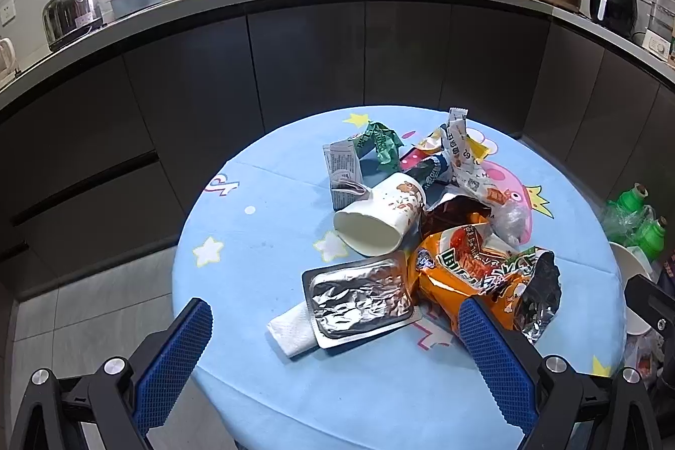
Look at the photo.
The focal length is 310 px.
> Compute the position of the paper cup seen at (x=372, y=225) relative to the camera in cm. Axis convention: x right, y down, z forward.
(3.0, 0.7, 27.9)
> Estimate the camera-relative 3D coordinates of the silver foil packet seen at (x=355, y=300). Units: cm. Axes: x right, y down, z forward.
(1.4, 7.0, 25.5)
